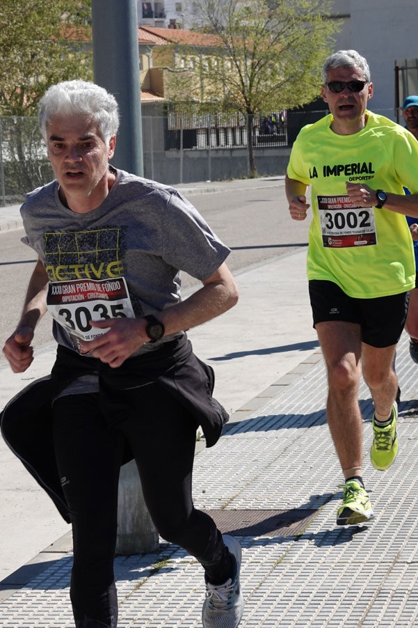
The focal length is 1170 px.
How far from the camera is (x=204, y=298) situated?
3.33m

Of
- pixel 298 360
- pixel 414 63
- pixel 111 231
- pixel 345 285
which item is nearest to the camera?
pixel 111 231

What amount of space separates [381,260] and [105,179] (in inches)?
83.8

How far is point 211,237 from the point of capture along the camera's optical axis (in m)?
3.41

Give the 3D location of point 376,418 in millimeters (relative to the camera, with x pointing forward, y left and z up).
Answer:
(5530, -791, -490)

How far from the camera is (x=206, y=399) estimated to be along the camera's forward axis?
11.5ft

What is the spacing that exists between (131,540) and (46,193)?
5.73ft

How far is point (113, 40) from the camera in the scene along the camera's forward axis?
15.7ft

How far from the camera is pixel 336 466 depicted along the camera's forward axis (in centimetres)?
589

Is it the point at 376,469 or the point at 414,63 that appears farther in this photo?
the point at 414,63

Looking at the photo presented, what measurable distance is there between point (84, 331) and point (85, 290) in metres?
0.12

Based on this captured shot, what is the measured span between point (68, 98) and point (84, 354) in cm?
72

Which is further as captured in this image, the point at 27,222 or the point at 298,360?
the point at 298,360

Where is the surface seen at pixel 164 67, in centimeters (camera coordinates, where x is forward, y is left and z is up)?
(5129, 194, 1076)

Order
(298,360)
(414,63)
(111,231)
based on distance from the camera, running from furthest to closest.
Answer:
(414,63) → (298,360) → (111,231)

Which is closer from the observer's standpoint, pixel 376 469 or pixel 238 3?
pixel 376 469

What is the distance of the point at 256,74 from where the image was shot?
49.4 metres

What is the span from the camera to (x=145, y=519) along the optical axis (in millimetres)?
4662

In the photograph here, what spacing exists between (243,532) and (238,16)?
46.5m

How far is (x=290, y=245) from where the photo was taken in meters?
18.3

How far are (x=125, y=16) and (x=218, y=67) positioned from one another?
4599cm

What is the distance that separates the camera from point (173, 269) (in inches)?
137

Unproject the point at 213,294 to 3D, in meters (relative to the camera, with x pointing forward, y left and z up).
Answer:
(3.36, -0.01, 0.06)
